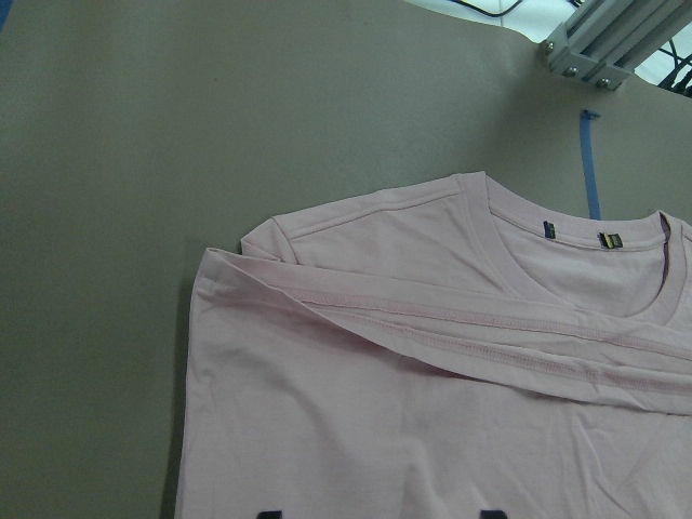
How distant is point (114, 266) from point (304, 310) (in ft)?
0.32

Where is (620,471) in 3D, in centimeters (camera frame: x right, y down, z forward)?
(16.3, 12.5, 29.9)

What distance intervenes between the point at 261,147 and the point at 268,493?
0.620 ft

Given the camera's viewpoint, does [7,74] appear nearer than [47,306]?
No

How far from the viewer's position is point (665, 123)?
1.406 feet

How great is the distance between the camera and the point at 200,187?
0.28m

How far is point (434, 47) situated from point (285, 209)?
0.18 meters

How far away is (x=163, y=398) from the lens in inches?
9.36

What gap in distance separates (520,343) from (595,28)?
236 mm

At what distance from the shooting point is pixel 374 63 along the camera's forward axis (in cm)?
35.1

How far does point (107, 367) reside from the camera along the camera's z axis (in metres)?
0.23

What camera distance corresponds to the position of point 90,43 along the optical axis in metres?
0.29

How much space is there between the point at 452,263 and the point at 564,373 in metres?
0.10

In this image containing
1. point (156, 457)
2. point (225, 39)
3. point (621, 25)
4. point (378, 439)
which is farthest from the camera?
point (621, 25)

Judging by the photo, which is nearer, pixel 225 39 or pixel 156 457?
pixel 156 457

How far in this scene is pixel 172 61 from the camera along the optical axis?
302mm

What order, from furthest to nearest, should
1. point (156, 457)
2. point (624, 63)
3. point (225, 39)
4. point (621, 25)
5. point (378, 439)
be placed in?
point (624, 63) → point (621, 25) → point (225, 39) → point (378, 439) → point (156, 457)

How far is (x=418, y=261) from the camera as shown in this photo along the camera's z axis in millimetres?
307

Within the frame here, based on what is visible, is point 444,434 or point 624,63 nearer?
point 444,434

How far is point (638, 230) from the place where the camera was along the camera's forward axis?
1.222ft

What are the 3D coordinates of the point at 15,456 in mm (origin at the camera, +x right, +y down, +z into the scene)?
(-140, 83, 212)

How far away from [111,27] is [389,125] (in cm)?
17.9

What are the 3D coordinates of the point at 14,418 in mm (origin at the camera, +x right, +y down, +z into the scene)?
(-144, 68, 217)
